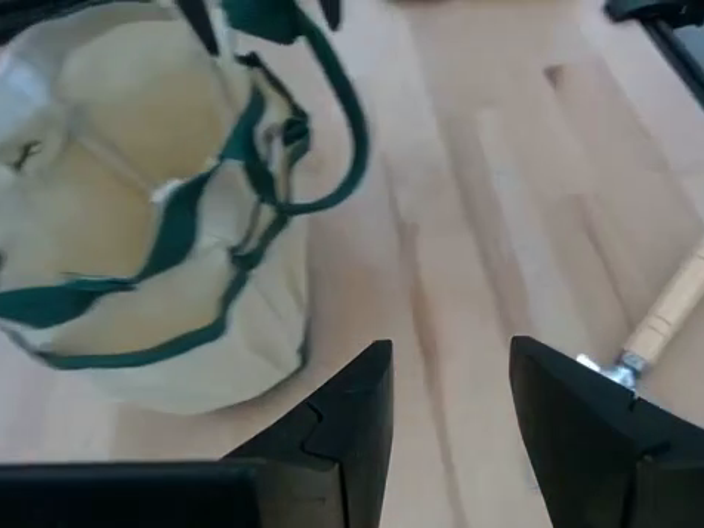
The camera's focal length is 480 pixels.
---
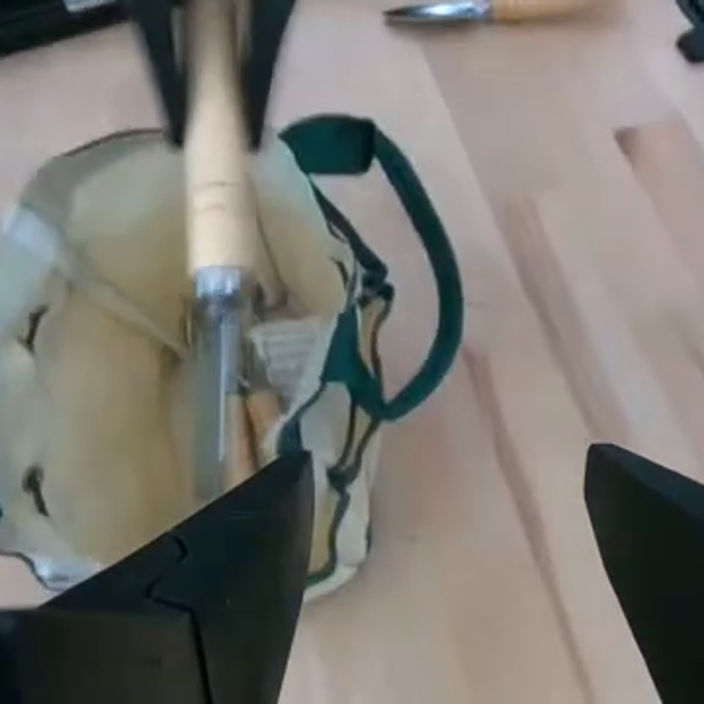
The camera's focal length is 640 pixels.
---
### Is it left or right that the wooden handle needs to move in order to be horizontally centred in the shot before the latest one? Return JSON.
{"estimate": "left"}

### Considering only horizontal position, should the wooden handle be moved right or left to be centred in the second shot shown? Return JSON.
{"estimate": "right"}

